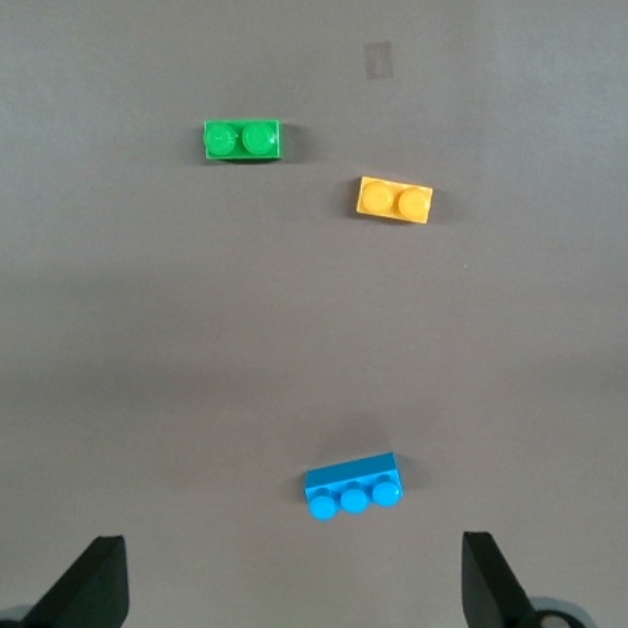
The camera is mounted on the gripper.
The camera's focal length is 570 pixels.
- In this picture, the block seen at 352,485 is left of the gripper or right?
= right
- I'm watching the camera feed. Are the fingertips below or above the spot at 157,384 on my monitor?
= below
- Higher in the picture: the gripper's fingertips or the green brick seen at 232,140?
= the green brick seen at 232,140
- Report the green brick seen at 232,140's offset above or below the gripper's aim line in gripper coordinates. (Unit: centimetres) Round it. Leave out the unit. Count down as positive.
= -19
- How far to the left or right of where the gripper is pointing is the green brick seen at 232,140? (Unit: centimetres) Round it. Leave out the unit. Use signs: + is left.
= 7
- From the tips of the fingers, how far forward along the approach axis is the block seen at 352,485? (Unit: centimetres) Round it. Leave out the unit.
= 38
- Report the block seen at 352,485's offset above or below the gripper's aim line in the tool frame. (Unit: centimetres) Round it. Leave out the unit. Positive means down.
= 12
